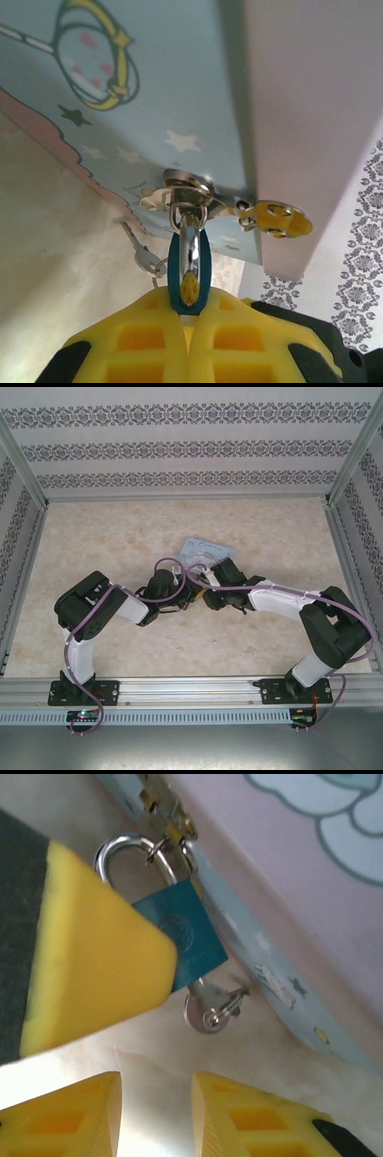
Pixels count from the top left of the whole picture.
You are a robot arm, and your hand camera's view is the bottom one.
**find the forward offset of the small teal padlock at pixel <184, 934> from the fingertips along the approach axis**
0.9 centimeters.

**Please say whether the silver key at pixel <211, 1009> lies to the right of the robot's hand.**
Yes.

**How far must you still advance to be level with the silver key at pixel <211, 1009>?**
3.1 centimeters.

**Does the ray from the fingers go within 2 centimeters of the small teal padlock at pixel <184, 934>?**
No.

